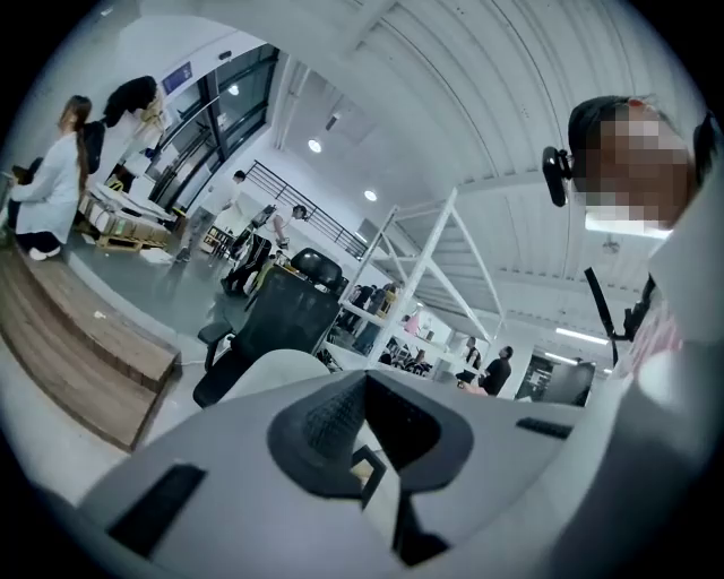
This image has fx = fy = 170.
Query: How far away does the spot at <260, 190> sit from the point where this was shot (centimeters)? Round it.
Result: Maybe 518 cm.
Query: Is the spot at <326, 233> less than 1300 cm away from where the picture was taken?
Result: Yes.
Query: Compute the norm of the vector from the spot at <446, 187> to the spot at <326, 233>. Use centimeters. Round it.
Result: My estimate is 548 cm.
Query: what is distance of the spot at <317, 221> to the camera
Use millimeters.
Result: 6377 mm.
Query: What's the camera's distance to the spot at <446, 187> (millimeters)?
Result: Depth: 1862 mm.
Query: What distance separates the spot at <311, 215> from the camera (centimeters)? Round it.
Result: 624 cm or so.
